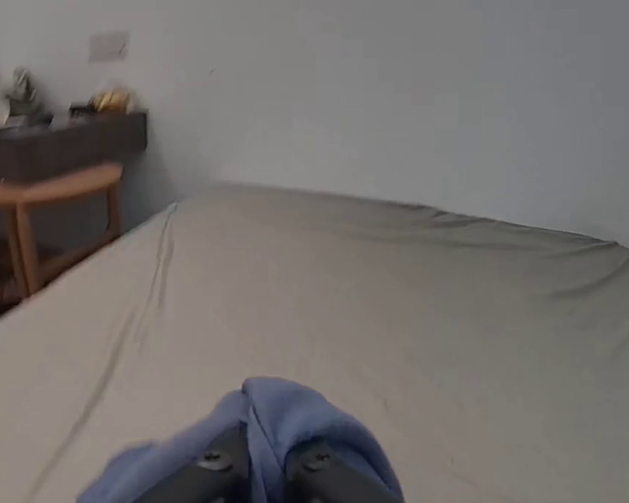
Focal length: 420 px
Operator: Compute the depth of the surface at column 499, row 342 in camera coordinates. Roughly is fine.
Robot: 0.68 m.
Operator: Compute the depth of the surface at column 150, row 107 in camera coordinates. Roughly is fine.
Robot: 1.38 m.
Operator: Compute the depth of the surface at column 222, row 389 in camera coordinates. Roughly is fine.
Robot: 0.52 m.
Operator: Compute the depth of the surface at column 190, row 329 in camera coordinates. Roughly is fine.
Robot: 0.64 m.
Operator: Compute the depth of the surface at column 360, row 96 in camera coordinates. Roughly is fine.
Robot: 1.26 m.
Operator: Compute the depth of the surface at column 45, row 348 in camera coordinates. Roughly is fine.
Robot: 0.54 m.
